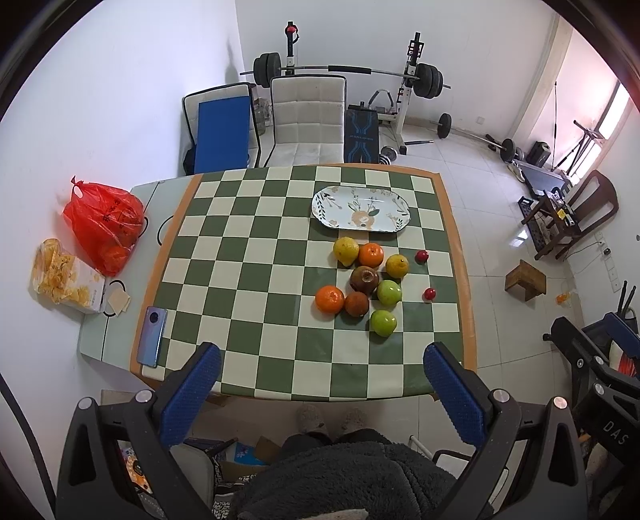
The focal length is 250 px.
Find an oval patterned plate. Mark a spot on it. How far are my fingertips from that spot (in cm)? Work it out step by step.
Where the fingertips would meet: pixel (321, 335), depth: about 13.1 cm
Oval patterned plate: pixel (339, 206), depth: about 67.1 cm
Ahead = object depth - fingertip depth = 67.1 - 13.1 = 54.0 cm
Right of the fingertips: about 4.8 cm
Down from the fingertips: about -21.7 cm
Straight-line distance = sqrt(ahead^2 + right^2 + down^2) = sqrt(54.0^2 + 4.8^2 + (-21.7)^2) = 58.4 cm
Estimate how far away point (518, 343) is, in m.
1.175
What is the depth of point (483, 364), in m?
1.135
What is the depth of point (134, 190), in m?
0.745
